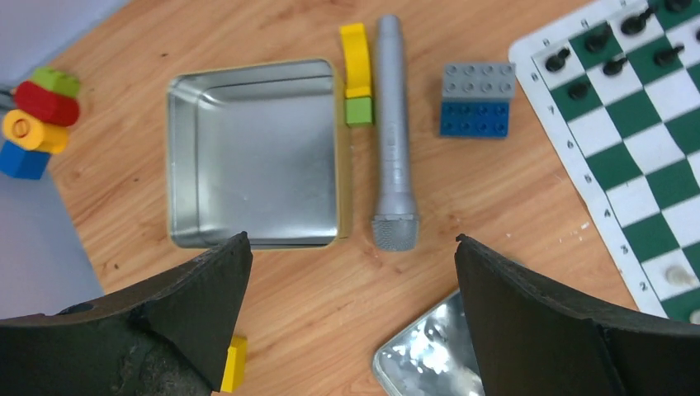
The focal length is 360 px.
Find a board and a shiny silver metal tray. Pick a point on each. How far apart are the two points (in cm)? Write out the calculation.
Board: at (623, 132), depth ≈ 33.3 cm
Shiny silver metal tray: at (258, 146), depth ≈ 40.2 cm
Gap across the image ≈ 36.2 cm
Depth gap = 40.2 - 33.3 = 6.9 cm
Straight-line distance = sqrt(gap across the image^2 + depth gap^2) = sqrt(36.2^2 + 6.9^2) = 36.9 cm
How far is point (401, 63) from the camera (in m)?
0.35
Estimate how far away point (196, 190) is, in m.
0.41
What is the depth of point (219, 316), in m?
0.12
